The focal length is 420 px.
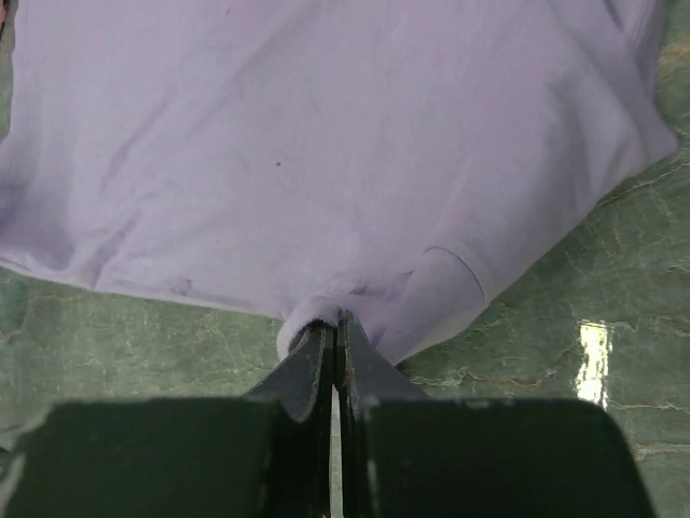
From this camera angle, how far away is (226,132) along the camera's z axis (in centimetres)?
33.5

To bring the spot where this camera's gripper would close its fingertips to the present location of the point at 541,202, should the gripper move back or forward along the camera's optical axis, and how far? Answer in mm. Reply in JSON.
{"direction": "forward", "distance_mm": 65}

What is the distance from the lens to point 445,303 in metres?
0.213

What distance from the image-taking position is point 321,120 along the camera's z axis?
0.977 feet

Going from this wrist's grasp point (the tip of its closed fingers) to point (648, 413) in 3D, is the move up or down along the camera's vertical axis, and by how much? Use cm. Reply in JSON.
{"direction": "down", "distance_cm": 5.7}

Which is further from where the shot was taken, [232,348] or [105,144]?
[105,144]

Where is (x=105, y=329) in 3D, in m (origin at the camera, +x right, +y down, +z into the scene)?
(-0.227, 0.066, 0.398)

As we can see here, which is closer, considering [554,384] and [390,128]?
[554,384]

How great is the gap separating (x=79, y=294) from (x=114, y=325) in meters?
0.062

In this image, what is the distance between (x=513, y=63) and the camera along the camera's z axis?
23.4 centimetres

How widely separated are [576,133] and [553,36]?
0.186ft

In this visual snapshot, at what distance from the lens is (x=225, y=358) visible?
0.331 m

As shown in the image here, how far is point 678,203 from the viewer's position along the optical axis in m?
0.207

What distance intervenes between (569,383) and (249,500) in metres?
0.239

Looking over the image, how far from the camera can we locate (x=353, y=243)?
0.284 m

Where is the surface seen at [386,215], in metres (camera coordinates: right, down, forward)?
(0.028, -0.029, 0.275)

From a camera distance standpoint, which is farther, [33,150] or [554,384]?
[33,150]

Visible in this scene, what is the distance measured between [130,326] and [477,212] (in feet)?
1.049

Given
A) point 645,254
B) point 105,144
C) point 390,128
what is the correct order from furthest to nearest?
1. point 105,144
2. point 390,128
3. point 645,254

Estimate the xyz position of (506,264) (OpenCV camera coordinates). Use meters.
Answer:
(0.085, 0.003, 0.218)

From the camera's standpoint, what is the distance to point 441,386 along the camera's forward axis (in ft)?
0.838

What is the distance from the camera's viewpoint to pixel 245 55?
0.331 metres

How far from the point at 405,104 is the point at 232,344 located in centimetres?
21.7

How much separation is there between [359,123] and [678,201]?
18.5 centimetres

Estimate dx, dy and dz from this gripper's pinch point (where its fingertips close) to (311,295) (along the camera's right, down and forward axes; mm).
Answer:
(-20, 4, 146)

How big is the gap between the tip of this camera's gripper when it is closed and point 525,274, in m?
0.137

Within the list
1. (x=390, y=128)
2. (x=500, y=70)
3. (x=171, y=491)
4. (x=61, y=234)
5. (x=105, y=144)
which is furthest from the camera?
(x=61, y=234)
